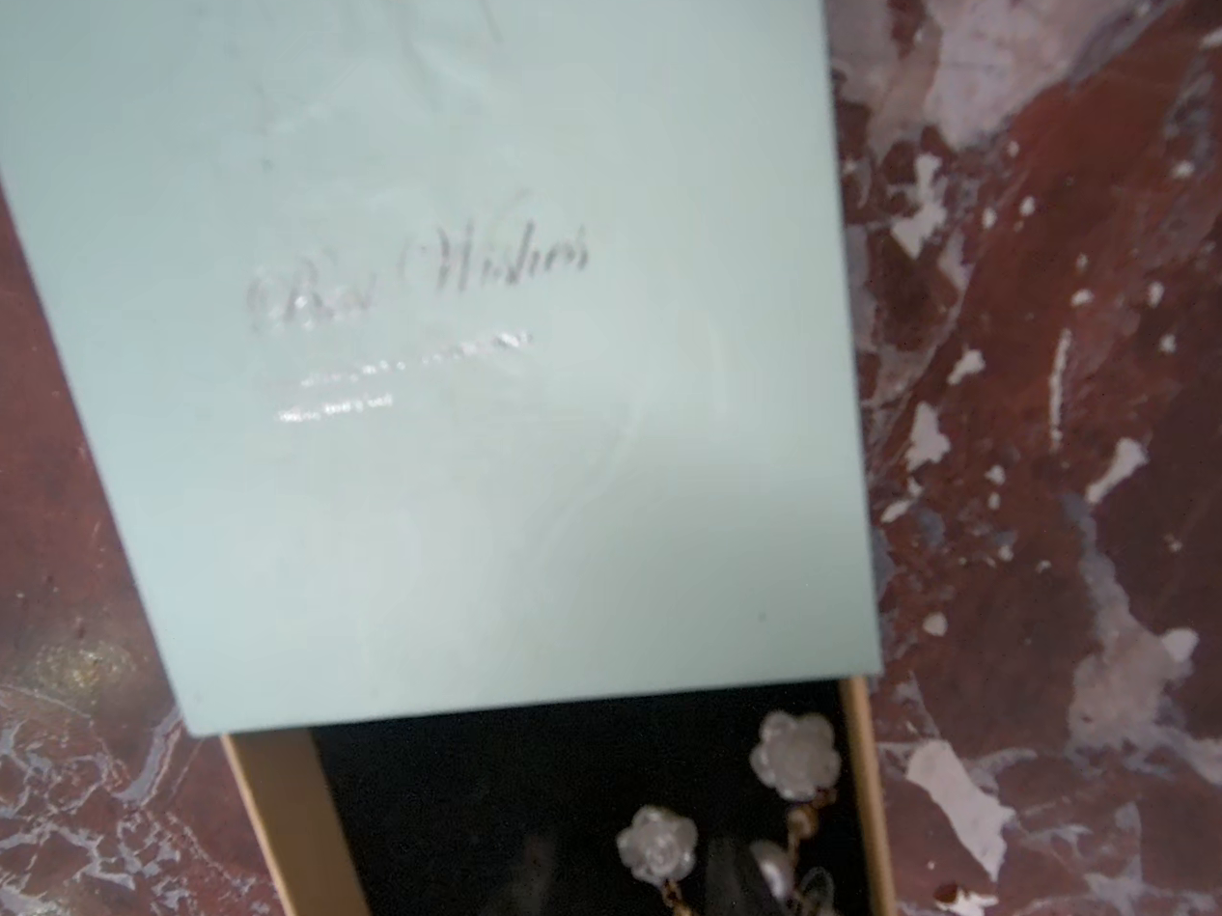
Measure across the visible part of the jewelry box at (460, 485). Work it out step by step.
Actual span ~ 9.2 cm
Opposite edges: (114, 517), (862, 450)
Span in pixels = sqrt((862 - 114)**2 + (517 - 450)**2) = 751 px
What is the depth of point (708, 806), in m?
0.10
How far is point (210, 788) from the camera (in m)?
0.14
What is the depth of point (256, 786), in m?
0.10
